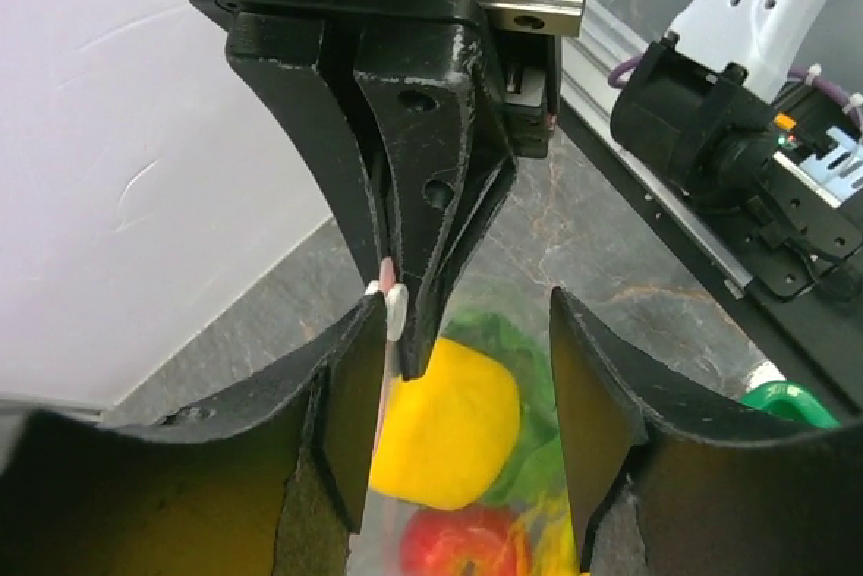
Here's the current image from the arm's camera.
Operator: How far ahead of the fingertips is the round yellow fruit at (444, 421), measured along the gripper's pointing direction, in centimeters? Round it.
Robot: 1 centimeter along the approach axis.
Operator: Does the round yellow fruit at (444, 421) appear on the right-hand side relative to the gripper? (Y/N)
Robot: N
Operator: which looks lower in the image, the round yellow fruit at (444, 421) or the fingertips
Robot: In the image, the round yellow fruit at (444, 421) appears lower than the fingertips.
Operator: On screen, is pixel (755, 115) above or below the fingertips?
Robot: Pixel (755, 115) appears above the fingertips in the photo.
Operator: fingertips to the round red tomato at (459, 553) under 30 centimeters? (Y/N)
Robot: Y
